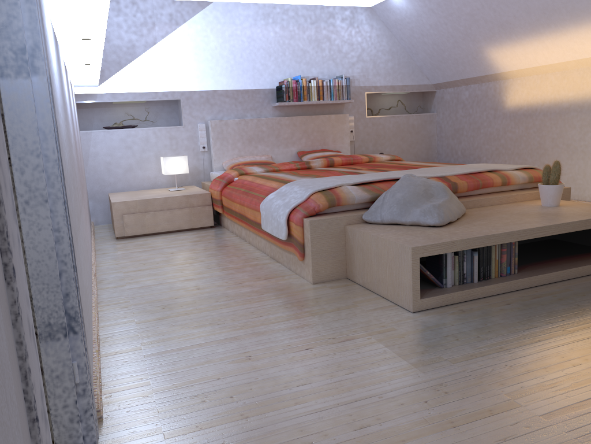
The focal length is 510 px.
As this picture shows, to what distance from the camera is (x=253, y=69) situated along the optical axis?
5591mm

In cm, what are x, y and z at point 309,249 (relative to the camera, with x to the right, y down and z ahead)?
(7, 15, 281)

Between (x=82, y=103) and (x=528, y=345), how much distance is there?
15.8 feet

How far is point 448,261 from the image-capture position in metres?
2.44

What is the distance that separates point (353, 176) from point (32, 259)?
97.4 inches

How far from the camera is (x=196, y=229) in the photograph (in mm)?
4671

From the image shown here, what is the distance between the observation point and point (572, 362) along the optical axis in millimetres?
1769

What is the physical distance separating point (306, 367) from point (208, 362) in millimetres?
377

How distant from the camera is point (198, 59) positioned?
536cm

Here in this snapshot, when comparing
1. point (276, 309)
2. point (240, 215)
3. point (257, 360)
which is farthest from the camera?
point (240, 215)

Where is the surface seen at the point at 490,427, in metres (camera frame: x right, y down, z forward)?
(0.54, 0.57, 1.42)

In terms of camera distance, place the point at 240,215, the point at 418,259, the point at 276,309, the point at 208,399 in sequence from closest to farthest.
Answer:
the point at 208,399
the point at 418,259
the point at 276,309
the point at 240,215

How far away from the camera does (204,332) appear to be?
87.8 inches

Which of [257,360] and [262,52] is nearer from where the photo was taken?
[257,360]

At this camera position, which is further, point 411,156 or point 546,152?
point 411,156

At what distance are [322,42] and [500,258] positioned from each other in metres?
4.02

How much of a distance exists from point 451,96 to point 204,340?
511 centimetres

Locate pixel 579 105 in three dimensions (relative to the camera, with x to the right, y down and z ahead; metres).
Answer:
(2.57, -1.05, 4.64)

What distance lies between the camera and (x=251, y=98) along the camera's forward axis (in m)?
5.63

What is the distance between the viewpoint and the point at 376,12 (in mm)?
6007

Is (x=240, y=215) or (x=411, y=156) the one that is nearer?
(x=240, y=215)

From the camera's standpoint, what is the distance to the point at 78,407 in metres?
1.40

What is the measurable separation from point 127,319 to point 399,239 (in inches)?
53.0
